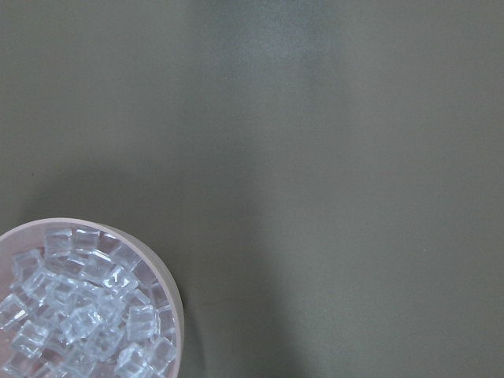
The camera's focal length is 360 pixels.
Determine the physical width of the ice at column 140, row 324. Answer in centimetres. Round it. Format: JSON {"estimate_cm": 3}
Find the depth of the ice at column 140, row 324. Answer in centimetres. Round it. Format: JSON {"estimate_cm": 33}
